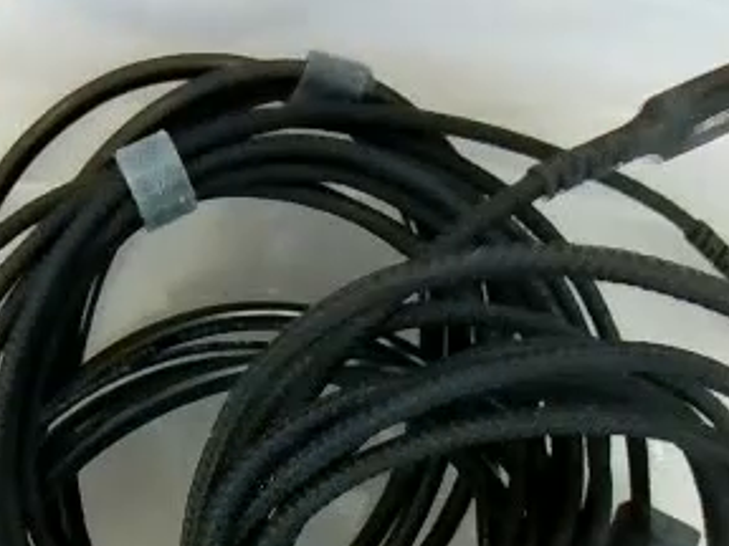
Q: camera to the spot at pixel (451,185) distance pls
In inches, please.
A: 7.0 inches
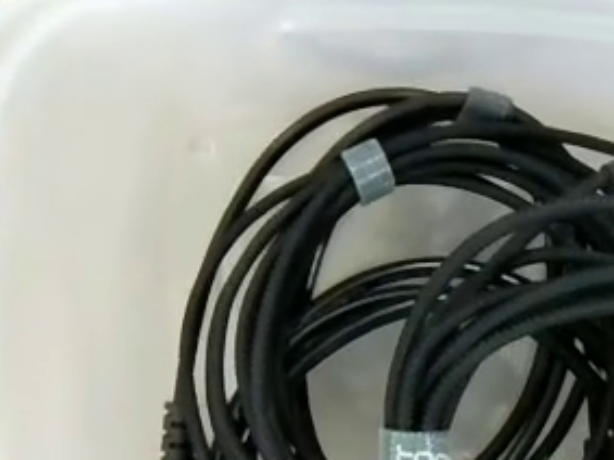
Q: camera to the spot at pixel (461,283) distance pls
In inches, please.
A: 7.2 inches
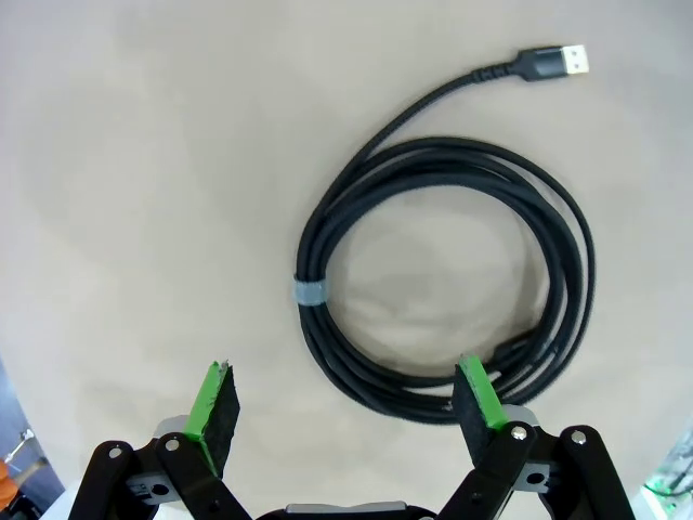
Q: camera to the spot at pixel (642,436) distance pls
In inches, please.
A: 8.6 inches
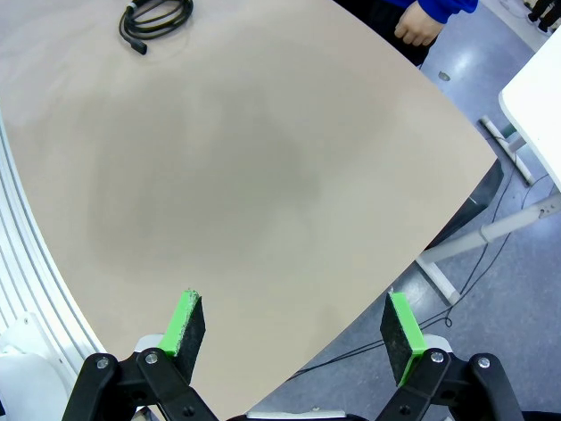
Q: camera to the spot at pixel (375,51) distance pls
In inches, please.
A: 18.5 inches
